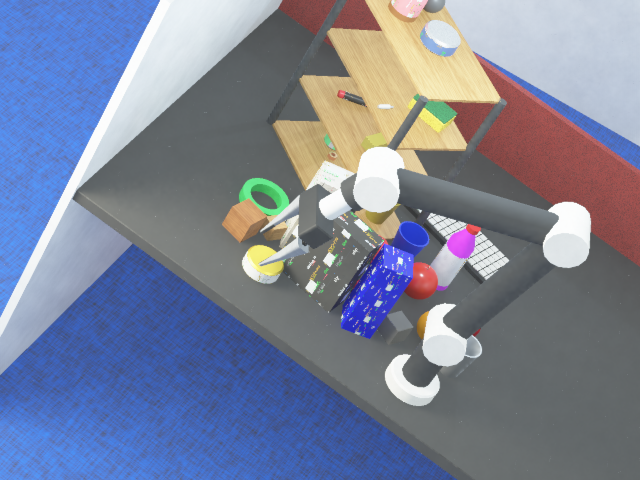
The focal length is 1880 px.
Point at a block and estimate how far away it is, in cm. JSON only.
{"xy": [244, 220], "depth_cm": 401.7}
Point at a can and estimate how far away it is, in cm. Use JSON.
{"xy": [440, 38], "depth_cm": 401.7}
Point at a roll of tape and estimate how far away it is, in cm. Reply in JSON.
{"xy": [268, 190], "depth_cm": 418.9}
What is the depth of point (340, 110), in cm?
426.2
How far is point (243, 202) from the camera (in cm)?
405.1
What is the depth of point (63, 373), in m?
4.637
